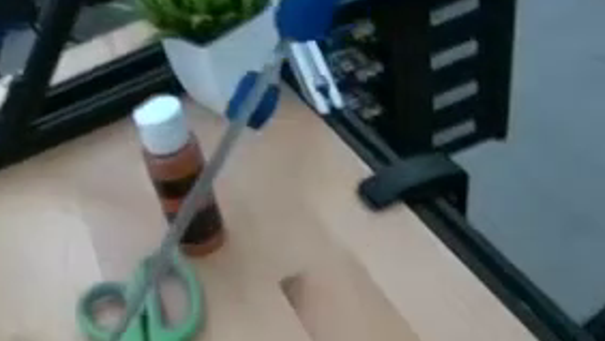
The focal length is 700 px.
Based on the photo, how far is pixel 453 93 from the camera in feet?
2.345

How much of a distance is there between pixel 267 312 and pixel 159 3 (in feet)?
0.780

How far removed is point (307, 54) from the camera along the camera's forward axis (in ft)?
1.801

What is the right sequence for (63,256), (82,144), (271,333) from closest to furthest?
(271,333) → (63,256) → (82,144)

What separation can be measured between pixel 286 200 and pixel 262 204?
16mm

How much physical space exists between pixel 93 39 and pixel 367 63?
0.280 m

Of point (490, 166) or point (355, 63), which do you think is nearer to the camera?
point (355, 63)

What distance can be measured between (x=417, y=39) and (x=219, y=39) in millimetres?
226

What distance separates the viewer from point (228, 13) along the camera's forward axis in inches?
19.90

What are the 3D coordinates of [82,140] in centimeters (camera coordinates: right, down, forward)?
(-18.5, -2.7, 57.4)

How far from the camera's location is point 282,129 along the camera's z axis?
53.1cm

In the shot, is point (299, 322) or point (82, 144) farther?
point (82, 144)

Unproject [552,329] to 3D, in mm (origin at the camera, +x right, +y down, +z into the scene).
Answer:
(116, 76, 350)

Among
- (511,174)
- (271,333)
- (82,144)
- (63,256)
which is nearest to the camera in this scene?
(271,333)

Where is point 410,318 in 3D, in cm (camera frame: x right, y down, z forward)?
(5.4, 7.7, 36.8)

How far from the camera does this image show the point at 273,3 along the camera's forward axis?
21.09 inches

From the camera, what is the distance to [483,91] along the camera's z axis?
2.383 ft

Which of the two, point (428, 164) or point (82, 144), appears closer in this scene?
point (428, 164)

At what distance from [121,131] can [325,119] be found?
0.169 meters

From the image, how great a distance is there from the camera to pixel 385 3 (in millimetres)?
646

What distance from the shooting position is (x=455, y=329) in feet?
1.175

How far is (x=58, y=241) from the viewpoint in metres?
0.469

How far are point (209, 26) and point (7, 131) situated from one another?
0.642 feet
